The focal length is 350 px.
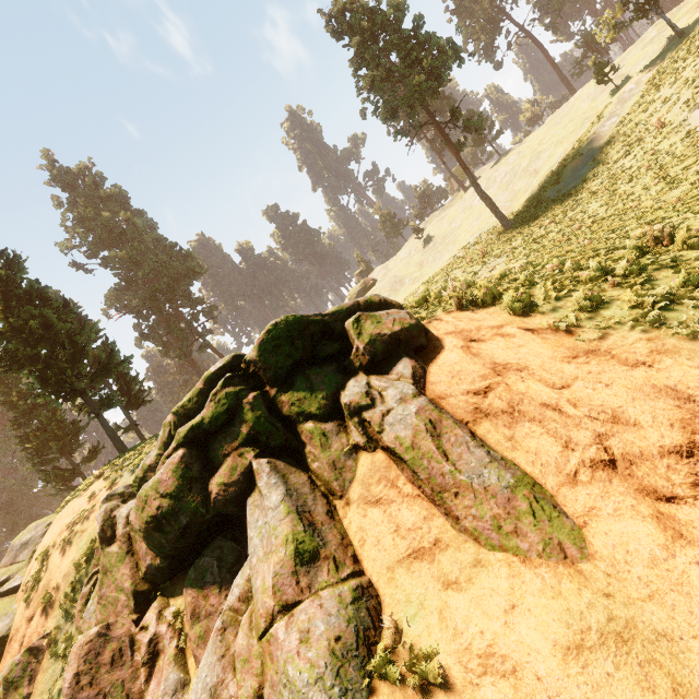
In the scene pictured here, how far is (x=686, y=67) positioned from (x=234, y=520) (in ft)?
110

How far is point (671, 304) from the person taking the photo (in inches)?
272

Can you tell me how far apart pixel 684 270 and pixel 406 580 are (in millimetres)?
8100

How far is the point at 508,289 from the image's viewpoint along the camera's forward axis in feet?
32.3

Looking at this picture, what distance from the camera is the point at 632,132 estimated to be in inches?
890

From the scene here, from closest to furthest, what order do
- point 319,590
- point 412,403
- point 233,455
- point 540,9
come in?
point 319,590, point 412,403, point 233,455, point 540,9

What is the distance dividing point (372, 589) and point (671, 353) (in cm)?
633

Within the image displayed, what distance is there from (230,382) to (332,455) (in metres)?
2.84

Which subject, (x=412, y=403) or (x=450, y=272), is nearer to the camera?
(x=412, y=403)

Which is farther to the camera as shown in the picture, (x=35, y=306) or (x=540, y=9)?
(x=540, y=9)

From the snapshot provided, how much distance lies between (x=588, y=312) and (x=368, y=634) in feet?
24.3

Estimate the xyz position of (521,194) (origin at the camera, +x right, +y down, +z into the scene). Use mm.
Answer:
(17519, -15739, 35594)

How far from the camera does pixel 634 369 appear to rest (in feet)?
19.6

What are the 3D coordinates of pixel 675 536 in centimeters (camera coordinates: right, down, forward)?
(398, 229, 427)

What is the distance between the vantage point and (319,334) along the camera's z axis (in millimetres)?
8352

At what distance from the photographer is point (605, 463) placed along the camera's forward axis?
16.9ft

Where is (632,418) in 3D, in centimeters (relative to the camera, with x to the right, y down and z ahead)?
(438, 107, 540)

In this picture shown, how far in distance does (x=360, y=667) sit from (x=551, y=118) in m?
58.4

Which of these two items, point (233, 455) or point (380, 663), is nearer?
point (380, 663)

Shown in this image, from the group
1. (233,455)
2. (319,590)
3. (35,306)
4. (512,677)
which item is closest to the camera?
(512,677)

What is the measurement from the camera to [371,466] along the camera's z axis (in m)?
6.67

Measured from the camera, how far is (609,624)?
381 cm

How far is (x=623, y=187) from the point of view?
1903 cm
